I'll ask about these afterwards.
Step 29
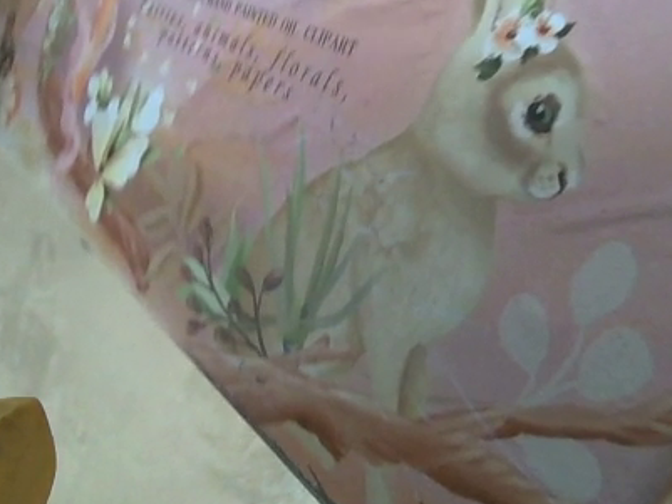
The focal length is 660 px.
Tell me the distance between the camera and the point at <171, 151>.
Close to 12.6 cm.
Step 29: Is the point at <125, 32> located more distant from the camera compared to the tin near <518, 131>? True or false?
true
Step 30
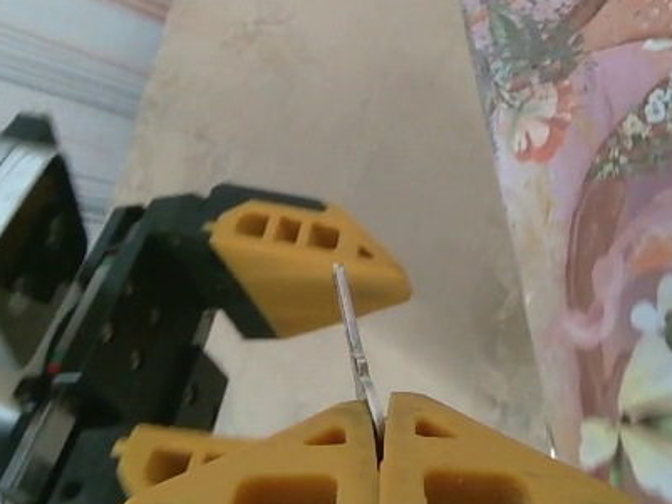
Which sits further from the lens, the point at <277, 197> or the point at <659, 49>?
The point at <277, 197>, it's more distant.
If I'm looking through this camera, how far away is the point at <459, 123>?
That's 28.1 cm.
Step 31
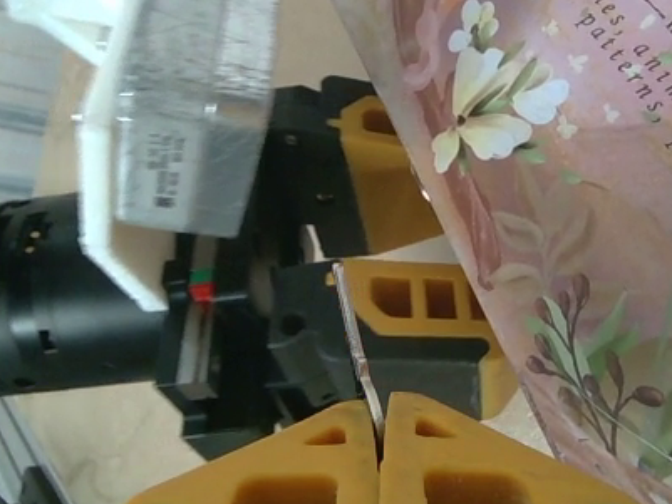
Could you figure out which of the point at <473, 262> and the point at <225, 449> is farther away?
The point at <225, 449> sits farther back.
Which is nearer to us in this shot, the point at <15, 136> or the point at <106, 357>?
The point at <106, 357> is in front.
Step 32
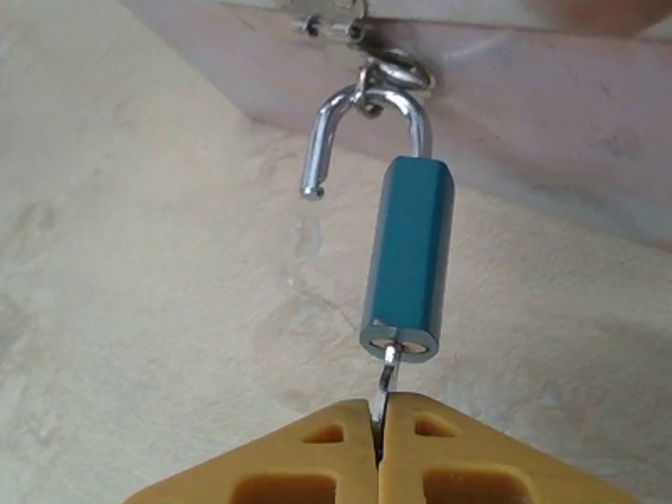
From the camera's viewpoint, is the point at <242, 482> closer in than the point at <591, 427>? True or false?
true
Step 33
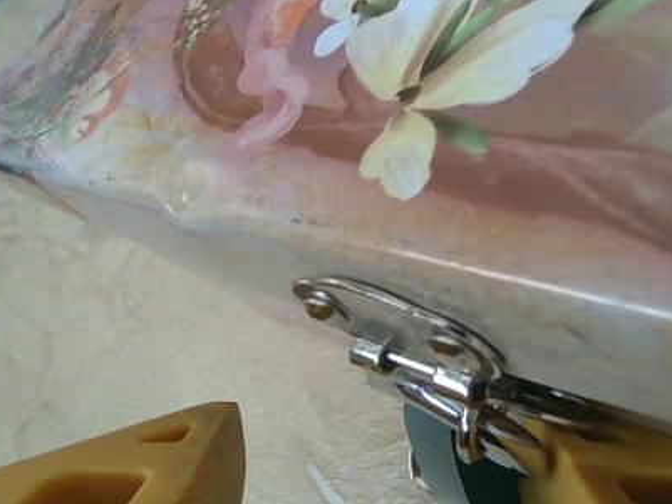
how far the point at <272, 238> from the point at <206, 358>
They're about 13.5 cm apart.
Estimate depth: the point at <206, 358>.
Roughly 19.3 cm.
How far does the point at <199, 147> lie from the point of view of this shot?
Roughly 7.8 cm.
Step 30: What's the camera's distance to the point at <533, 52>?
It's 14.3 cm away.
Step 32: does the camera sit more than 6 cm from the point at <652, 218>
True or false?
true
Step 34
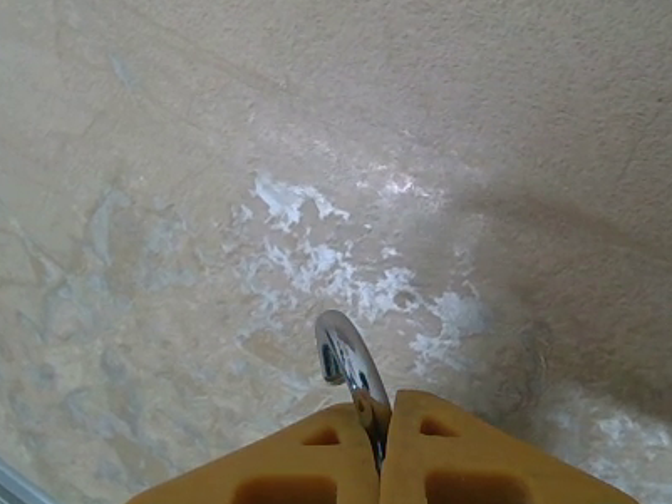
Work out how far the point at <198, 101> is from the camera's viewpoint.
12.3 cm.
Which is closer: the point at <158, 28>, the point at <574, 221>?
The point at <574, 221>.
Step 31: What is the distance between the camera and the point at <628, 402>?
The depth is 10.4 cm.
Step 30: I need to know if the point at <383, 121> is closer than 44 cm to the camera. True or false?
true
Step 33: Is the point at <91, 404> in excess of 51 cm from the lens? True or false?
false
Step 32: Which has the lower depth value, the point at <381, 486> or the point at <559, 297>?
The point at <381, 486> is closer to the camera.
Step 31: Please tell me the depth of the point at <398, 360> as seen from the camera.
14.1 cm, roughly.
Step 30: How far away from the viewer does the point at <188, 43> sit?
The camera is 56.5 cm from the point at <188, 43>.
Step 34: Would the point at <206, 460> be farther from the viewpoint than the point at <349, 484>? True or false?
true
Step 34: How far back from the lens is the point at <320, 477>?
I'd say 7.5 cm.
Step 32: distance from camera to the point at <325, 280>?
Depth: 17.7 cm.
